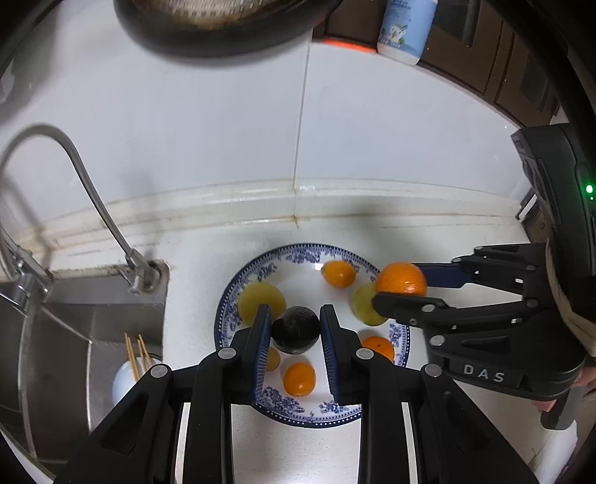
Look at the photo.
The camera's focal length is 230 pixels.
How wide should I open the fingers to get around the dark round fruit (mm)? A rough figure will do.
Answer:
29 mm
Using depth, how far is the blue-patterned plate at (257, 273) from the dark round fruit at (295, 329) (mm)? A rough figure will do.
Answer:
163 mm
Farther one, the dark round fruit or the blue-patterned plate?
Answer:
the blue-patterned plate
